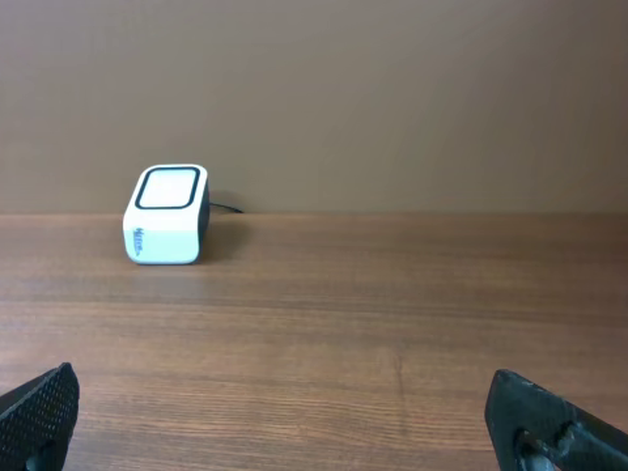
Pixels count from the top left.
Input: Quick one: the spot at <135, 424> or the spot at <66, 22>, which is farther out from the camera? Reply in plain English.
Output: Out of the spot at <66, 22> and the spot at <135, 424>, the one further from the camera is the spot at <66, 22>.
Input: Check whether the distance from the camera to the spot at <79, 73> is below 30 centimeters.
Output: No
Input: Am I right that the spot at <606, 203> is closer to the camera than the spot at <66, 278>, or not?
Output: No
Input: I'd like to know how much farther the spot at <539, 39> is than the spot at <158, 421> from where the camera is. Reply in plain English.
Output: The range offset of the spot at <539, 39> beyond the spot at <158, 421> is 23.2 centimeters.
